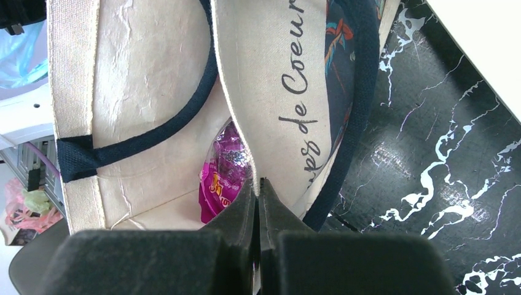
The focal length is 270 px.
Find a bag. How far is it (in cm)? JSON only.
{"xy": [145, 104], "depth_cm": 24.2}
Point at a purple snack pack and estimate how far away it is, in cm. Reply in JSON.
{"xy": [227, 169], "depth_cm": 27.7}
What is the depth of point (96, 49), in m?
0.191
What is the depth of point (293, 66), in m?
0.157
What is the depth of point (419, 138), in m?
0.300
